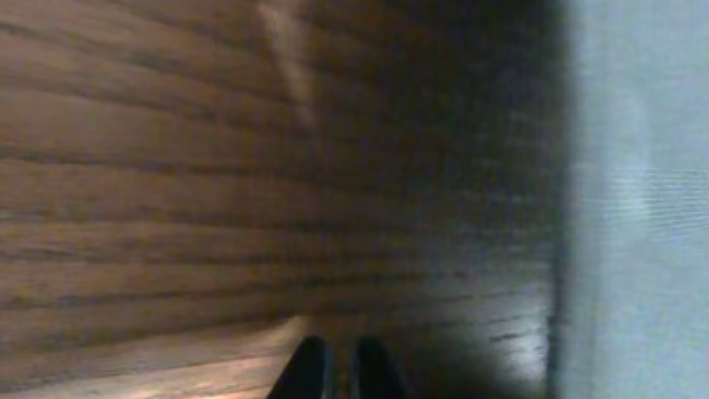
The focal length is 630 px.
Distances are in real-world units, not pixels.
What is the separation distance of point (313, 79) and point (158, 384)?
2.02 inches

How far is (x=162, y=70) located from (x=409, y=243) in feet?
0.221

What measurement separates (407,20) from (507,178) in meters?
0.058

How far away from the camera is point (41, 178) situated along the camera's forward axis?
0.071 metres

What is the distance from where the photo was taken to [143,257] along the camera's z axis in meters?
0.085

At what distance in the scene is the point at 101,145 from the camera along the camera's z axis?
7.4 centimetres

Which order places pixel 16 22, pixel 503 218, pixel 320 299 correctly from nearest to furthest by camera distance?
1. pixel 16 22
2. pixel 320 299
3. pixel 503 218

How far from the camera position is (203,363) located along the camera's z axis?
100mm

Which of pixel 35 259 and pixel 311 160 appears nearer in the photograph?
pixel 35 259

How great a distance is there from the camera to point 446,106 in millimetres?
120

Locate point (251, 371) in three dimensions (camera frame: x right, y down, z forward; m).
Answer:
(-0.018, 0.029, 0.109)

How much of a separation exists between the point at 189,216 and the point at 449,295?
3.13 inches

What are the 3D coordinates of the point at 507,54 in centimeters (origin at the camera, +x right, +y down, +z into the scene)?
(3.2, -3.0, 13.0)

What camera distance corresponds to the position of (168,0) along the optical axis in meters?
0.073

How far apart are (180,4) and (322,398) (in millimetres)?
50

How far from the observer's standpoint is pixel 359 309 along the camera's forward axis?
0.124 meters

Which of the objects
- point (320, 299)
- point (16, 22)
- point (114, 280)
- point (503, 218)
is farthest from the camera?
point (503, 218)

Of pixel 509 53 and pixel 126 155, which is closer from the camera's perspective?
pixel 126 155

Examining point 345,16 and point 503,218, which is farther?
point 503,218

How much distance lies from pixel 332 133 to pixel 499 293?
0.087 m

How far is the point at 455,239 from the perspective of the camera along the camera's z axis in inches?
5.59

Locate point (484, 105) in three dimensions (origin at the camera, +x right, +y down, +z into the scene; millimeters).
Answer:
(27, -20, 130)

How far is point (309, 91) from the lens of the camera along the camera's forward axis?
9.4cm
